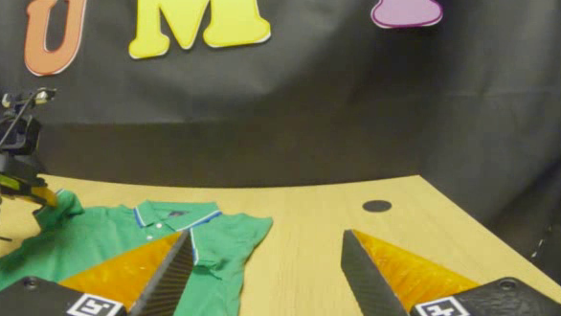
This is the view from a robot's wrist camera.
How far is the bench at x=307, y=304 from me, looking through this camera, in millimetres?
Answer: Roughly 324 mm
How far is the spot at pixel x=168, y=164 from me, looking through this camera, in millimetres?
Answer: Roughly 703 mm
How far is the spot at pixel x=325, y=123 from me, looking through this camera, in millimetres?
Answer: Roughly 624 mm
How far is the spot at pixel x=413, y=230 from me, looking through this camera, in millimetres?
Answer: Roughly 450 mm
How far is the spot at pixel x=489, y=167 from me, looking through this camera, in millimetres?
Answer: Roughly 573 mm
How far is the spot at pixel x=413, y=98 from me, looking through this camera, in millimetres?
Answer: Roughly 581 mm
